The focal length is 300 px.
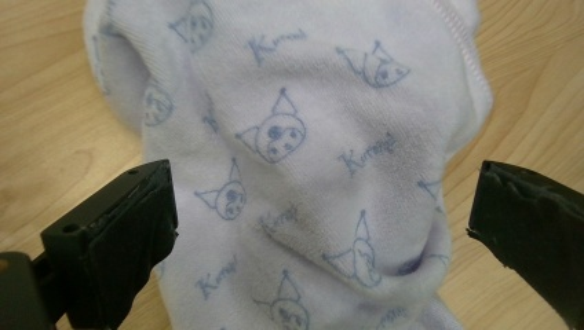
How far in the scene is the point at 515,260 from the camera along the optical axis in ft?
0.247

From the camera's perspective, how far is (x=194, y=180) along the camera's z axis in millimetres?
137

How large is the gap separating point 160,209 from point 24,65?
14.2cm

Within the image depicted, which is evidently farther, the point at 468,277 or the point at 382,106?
the point at 468,277

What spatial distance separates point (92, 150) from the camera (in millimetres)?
156

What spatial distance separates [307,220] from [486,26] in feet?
0.649

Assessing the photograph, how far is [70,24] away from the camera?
159mm

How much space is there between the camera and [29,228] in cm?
14.8

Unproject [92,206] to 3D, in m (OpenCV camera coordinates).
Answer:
(-0.041, 0.009, 0.062)

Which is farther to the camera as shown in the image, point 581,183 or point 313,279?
point 581,183

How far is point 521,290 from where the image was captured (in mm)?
196

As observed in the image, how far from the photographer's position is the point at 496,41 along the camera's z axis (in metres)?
0.206

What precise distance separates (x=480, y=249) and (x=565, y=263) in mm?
147

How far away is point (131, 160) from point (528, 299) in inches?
10.32

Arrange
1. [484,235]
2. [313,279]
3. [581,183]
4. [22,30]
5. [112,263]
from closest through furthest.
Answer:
[112,263], [484,235], [313,279], [22,30], [581,183]

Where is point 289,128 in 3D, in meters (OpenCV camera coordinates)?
(-0.001, -0.013, 0.102)

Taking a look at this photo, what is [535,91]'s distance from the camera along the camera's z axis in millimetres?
209
